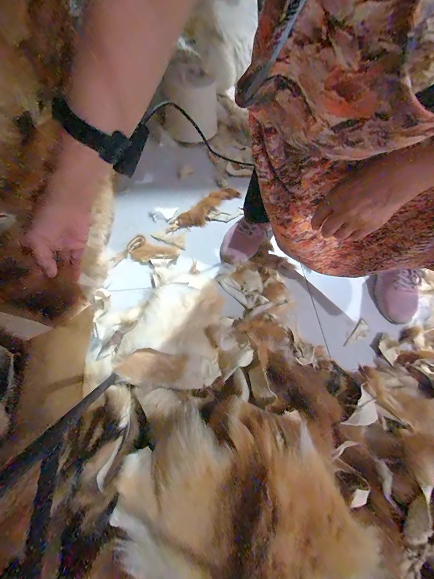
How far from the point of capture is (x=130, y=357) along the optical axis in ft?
1.429

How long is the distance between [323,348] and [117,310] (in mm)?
461

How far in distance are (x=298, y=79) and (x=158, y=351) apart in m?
0.404

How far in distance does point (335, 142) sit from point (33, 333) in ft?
1.295

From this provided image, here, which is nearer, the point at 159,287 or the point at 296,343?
the point at 296,343

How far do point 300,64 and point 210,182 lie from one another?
0.643 m

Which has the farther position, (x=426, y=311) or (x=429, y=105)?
(x=426, y=311)

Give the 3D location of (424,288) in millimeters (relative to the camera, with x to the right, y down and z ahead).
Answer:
(538, -1, 638)

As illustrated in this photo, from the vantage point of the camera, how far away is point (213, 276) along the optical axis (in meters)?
0.614

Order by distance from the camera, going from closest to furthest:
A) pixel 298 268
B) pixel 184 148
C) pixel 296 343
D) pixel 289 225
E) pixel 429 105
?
pixel 429 105, pixel 289 225, pixel 296 343, pixel 298 268, pixel 184 148

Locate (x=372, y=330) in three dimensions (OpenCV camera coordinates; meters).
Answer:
(0.367, 0.096, 0.583)

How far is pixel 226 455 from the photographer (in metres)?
0.292

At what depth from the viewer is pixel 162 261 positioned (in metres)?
0.624

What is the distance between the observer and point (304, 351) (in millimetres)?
501

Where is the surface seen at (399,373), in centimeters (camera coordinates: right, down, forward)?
(37.4, 17.3, 50.4)

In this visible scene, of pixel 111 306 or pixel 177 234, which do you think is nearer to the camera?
pixel 111 306

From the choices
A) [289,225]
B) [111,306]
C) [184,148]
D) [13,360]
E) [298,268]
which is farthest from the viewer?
[184,148]

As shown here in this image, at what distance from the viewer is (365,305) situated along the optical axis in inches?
24.13

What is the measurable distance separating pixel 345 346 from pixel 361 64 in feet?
1.739

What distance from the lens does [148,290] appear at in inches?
23.27

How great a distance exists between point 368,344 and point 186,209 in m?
0.593

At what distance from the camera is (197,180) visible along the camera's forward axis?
801mm

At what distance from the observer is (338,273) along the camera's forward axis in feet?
1.741
